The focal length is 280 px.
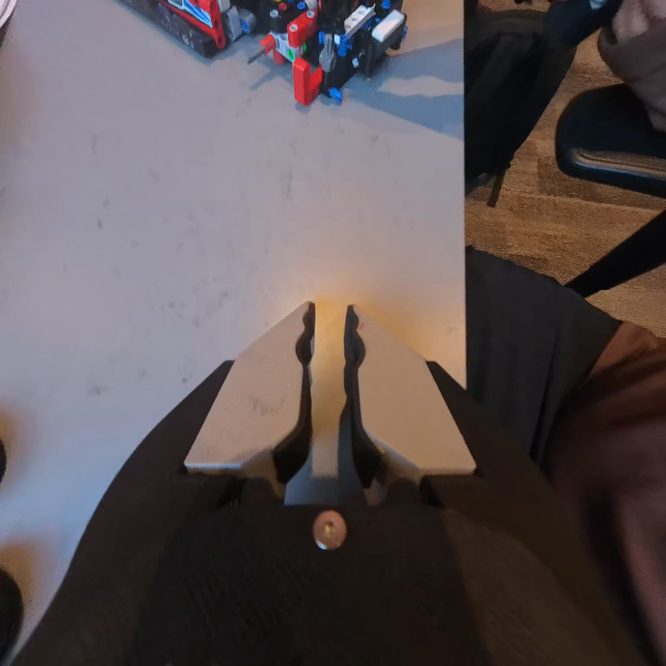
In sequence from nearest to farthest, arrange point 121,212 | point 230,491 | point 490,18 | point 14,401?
1. point 230,491
2. point 14,401
3. point 121,212
4. point 490,18

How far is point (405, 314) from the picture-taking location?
0.517ft

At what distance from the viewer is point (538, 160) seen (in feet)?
3.43

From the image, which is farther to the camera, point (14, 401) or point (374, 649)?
point (14, 401)

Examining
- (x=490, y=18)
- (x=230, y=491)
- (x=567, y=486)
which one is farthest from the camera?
(x=490, y=18)

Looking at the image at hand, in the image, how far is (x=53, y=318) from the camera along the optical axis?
0.478 feet

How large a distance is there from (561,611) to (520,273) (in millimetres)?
298

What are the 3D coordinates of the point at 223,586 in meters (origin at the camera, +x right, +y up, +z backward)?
(-0.017, -0.039, -0.043)

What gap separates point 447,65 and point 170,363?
10.74 inches

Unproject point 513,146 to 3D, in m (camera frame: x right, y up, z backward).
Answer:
(0.522, 0.542, -0.817)

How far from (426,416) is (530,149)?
140.1 centimetres

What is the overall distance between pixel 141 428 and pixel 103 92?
0.701 feet

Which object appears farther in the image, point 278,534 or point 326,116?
point 326,116

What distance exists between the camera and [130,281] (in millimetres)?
153

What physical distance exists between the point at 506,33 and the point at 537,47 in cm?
7.4

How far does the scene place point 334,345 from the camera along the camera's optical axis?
0.15 m

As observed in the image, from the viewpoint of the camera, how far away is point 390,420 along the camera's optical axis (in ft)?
0.24

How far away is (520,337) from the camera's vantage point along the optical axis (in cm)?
24.2

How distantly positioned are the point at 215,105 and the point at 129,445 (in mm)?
209

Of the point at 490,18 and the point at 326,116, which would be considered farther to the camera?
the point at 490,18

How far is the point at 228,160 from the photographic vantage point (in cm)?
17.5

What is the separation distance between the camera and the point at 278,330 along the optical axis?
0.360 feet

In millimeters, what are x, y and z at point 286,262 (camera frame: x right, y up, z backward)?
(-27, 41, -161)
